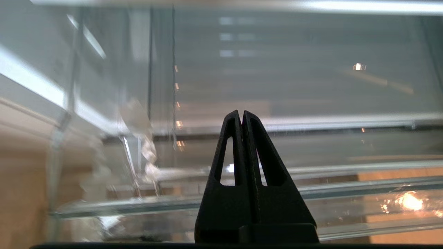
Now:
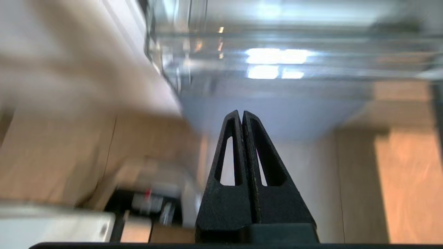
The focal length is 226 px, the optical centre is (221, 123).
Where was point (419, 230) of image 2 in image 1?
out of view
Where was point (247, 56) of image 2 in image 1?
hidden
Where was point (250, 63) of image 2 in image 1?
hidden
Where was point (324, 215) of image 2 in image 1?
out of view
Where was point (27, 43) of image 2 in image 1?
out of view
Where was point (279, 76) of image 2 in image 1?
hidden
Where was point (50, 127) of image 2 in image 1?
out of view
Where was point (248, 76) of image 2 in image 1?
hidden
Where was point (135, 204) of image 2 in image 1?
out of view
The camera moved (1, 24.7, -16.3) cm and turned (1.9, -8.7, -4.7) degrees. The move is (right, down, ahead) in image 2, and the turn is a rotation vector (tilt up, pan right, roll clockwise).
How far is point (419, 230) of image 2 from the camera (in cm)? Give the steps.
In image 1: out of view, so can't triangulate
Estimated depth ≈ 103.9 cm
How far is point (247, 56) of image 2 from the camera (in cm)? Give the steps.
In image 1: hidden, so can't triangulate
Estimated depth ≈ 48.7 cm
